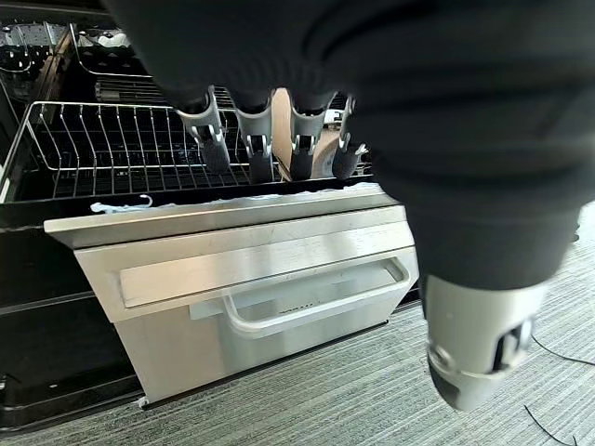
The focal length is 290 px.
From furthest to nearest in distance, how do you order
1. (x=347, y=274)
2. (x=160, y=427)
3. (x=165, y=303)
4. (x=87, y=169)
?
1. (x=160, y=427)
2. (x=87, y=169)
3. (x=347, y=274)
4. (x=165, y=303)

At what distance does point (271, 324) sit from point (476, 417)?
82.8 cm

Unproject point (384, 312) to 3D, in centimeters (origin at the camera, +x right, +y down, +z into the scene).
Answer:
(9.6, 8.7, 34.8)

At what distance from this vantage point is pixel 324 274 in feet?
0.757

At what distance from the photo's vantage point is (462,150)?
0.050 m

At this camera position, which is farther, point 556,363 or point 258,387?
point 556,363

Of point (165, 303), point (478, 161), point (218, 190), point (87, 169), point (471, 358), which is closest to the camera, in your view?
point (478, 161)

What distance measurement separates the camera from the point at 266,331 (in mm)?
188

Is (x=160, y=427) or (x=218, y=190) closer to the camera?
(x=218, y=190)

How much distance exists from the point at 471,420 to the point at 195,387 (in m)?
0.763

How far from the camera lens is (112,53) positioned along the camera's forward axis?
595 mm

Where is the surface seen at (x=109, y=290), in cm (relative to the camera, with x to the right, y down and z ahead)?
(-9.4, 2.4, 14.1)

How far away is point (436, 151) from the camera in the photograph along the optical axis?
5.3 centimetres

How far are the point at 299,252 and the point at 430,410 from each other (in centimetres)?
74.5

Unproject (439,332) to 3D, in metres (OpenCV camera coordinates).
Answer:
(0.035, 0.024, 0.077)

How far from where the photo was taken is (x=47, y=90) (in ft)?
1.523

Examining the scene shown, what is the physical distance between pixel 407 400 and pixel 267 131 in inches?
30.75

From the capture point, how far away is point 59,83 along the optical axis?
515mm

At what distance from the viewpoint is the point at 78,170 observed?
1.280ft

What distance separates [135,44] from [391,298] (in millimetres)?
314

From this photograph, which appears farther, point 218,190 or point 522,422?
point 522,422

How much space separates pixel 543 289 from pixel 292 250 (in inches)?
5.20

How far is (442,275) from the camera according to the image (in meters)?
0.068
